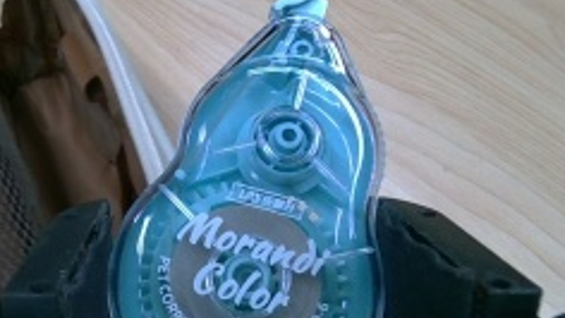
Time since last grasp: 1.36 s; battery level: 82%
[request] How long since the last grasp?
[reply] 1.36 s
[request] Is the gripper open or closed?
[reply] The black fingers are partly open, with one on each side of the correction tape.
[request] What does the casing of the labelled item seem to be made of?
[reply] It seems to be made of clear and teal plastic.
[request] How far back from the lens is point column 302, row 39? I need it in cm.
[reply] 9.8
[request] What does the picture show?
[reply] A teal correction tape dispenser labelled "Morandi Color" sits between two black gripper fingers above a light wood-grain surface, with a brown-lined, mesh-sided item at the left.
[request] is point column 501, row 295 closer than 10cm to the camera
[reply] yes
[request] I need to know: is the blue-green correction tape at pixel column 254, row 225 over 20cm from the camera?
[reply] no
